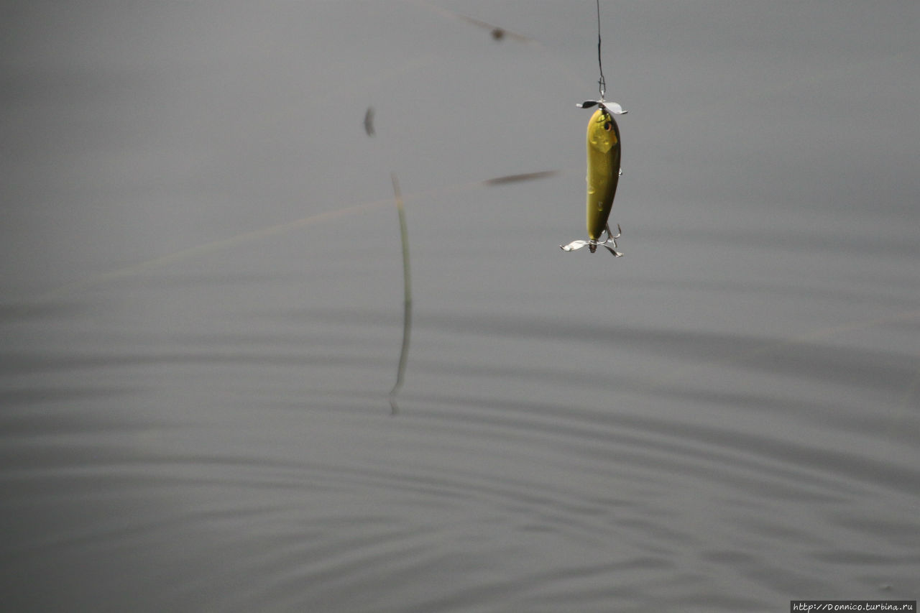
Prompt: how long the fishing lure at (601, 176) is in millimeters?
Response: 92

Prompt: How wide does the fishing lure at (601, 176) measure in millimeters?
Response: 18

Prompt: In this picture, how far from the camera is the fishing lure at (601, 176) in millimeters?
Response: 912

